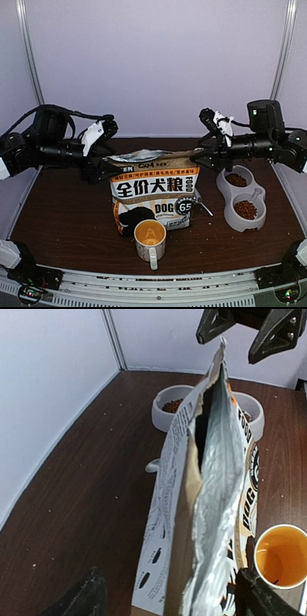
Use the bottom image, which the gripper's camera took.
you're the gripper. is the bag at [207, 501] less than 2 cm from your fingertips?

no

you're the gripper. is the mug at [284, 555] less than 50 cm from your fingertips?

yes

